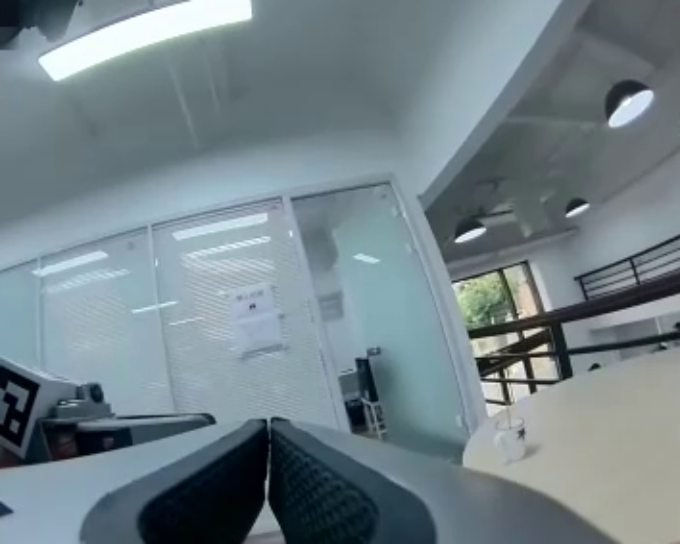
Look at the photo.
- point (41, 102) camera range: 1.39 meters
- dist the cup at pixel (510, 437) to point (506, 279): 6.54 meters
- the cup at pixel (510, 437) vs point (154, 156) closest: the cup at pixel (510, 437)
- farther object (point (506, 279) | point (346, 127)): point (506, 279)
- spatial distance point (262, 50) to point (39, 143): 2.28 meters
